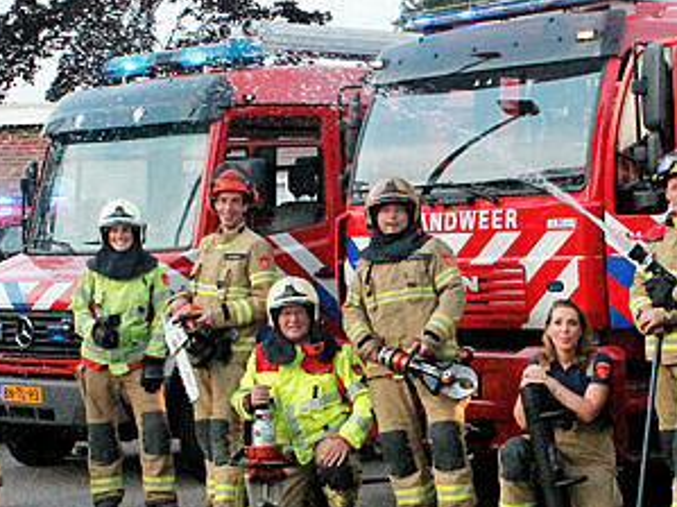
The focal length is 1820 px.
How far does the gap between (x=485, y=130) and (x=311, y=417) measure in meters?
1.80

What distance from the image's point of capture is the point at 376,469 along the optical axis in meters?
12.2

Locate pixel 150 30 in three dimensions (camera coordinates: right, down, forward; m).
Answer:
(-3.15, -3.76, 31.02)

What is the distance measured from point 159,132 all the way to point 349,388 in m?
3.25

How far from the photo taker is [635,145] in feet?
29.4

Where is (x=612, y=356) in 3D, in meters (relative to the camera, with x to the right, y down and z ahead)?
(1.30, 0.49, 8.53)

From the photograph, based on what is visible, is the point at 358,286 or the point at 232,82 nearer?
the point at 358,286

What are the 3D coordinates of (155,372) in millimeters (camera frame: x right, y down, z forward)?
(-987, 643, 9944)

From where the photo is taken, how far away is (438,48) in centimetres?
1009

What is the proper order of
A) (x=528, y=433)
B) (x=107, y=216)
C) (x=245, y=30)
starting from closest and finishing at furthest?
(x=528, y=433) → (x=107, y=216) → (x=245, y=30)

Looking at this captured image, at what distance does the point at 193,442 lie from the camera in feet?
37.2

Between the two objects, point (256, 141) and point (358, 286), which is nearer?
point (358, 286)

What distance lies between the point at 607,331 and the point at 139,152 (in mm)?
3949

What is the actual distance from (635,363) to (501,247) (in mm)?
914

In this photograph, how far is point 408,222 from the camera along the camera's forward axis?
907 cm

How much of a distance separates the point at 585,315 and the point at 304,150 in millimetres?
3575

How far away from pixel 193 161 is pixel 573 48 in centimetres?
309

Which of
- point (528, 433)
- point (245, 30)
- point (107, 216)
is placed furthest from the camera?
point (245, 30)

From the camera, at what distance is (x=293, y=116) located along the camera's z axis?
1176cm

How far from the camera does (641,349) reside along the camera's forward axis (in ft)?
30.0

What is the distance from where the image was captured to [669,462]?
27.6 ft

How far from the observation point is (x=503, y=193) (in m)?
9.42

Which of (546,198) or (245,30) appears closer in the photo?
(546,198)
